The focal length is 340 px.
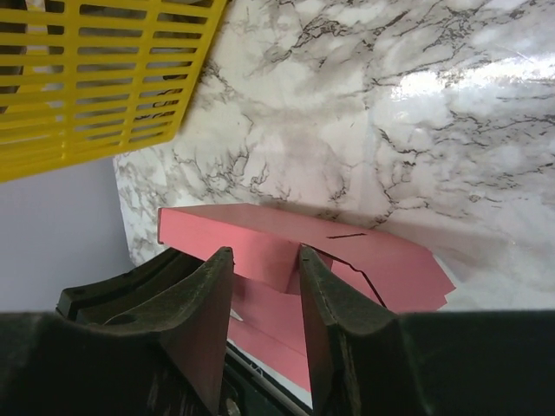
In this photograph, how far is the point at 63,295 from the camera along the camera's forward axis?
212 millimetres

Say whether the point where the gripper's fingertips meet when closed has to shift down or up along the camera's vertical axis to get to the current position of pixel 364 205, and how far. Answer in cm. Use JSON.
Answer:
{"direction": "up", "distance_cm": 2.2}

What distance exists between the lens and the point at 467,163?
0.162 meters

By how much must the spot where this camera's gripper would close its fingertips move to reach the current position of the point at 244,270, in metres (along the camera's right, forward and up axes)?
(-0.012, 0.022, -0.011)

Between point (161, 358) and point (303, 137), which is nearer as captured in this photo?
point (161, 358)

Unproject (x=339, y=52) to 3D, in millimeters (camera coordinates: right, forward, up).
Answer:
(35, 201, 94)

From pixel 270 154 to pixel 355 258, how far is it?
143 mm

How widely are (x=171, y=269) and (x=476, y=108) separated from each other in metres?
0.204

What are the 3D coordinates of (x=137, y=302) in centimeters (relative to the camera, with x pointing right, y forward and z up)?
(-8.9, 21.2, -5.8)

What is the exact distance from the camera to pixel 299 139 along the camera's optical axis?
24.1 centimetres

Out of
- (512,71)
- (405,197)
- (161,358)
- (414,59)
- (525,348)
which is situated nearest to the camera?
(525,348)

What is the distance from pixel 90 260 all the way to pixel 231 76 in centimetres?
50.2

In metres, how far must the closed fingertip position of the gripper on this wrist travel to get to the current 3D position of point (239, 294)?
0.149

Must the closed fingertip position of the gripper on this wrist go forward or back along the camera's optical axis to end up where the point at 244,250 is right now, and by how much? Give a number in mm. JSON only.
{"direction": "forward", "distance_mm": 22}

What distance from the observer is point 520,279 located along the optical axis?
0.156m

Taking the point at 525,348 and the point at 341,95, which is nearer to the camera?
the point at 525,348

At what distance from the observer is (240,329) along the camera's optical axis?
0.949ft

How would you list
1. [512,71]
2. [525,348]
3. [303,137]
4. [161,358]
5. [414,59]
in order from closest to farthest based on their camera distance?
[525,348] < [161,358] < [512,71] < [414,59] < [303,137]

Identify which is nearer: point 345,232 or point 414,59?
point 414,59

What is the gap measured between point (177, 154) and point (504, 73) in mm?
327

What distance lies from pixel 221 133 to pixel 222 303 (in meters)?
0.222

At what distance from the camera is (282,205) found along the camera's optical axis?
0.891 ft

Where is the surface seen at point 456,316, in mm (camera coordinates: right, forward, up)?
(18, 34, -11)

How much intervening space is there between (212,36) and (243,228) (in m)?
0.200

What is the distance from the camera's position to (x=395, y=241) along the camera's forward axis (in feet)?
0.613

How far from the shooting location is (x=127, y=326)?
68 mm

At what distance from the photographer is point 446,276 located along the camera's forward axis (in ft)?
0.583
